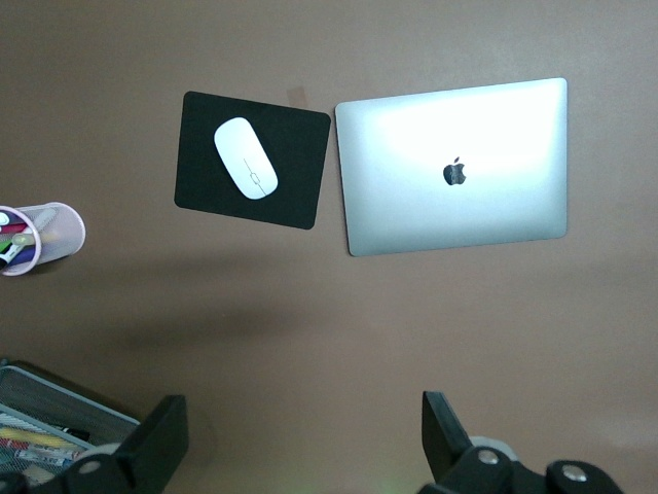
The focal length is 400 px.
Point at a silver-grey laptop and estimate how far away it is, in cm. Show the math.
Position in the image: (460, 167)
Endpoints: (342, 179), (565, 157)
Size in pixels = √((565 − 342)² + (179 − 157)²) = 224 px
Physical size ≈ 30.0 cm
Depth = focal length × physical size ÷ size in pixels = 400 × 30.0 ÷ 224 = 53.6 cm
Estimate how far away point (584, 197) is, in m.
0.543
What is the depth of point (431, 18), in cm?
51.0
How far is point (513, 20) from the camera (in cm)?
50.5
